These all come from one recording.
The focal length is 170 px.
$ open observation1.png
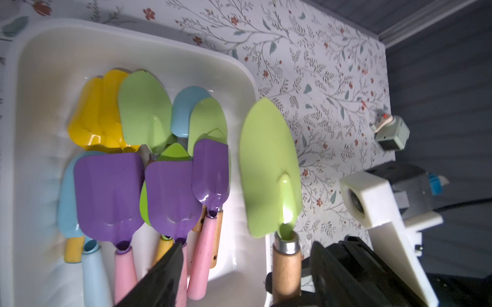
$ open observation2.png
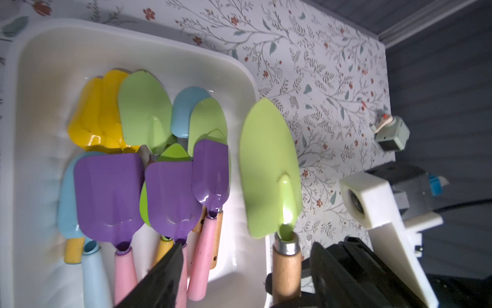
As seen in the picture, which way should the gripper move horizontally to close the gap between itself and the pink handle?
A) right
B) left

B)

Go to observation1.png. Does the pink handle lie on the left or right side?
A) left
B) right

A)

